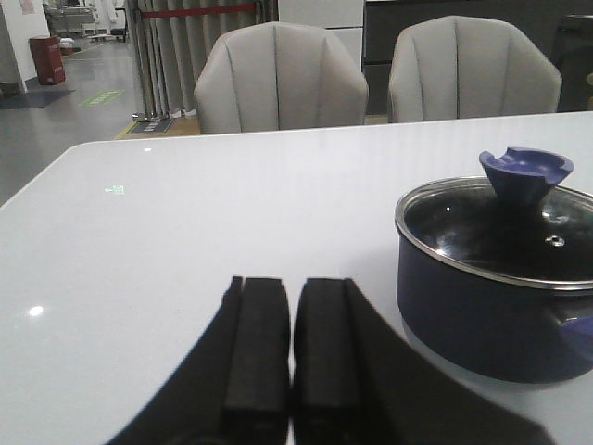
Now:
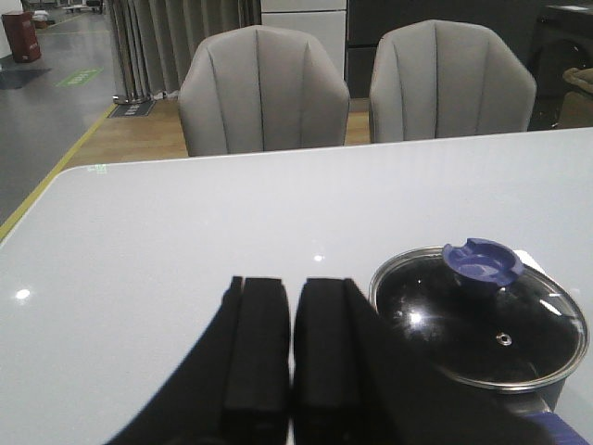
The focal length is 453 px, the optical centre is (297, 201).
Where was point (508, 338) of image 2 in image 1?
[560, 240]
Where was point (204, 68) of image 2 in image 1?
[221, 61]
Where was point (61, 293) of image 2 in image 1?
[65, 241]
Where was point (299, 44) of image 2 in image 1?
[317, 38]
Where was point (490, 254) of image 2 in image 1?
[535, 161]
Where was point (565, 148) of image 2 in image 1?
out of view
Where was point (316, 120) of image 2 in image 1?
[333, 113]
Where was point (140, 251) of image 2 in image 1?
[149, 207]
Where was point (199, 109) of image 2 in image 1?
[216, 101]
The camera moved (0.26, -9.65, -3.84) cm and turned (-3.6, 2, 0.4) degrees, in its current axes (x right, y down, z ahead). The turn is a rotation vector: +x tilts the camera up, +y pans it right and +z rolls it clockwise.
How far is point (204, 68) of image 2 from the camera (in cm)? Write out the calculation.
Match in image 1: (221, 61)
Lens distortion: small
With the camera's turn undone = (221, 61) rotated by (3.6, -2, -0.4) degrees = (202, 29)
Parallax in y = 29 - 68 = -39 px
Pixels from centre = 29 - 201 = -172 px
Depth = (focal length · move down - pixels from centre · move ahead) / parallax = (453 · (-9.65) - (-172) · (-3.84)) / (-39) = (-4371.45 - 660.48) / (-39) = -5031.93 / (-39) = 129.0 cm
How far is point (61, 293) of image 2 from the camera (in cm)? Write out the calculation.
Match in image 1: (65, 241)
Lens distortion: small
With the camera's turn undone = (65, 241) rotated by (3.6, -2, -0.4) degrees = (46, 215)
Parallax in y = 215 - 293 = -78 px
Pixels from centre = 215 - 201 = 14 px
Depth = (focal length · move down - pixels from centre · move ahead) / parallax = (453 · (-9.65) - 14 · (-3.84)) / (-78) = (-4371.45 - (-53.76)) / (-78) = -4317.69 / (-78) = 55.4 cm
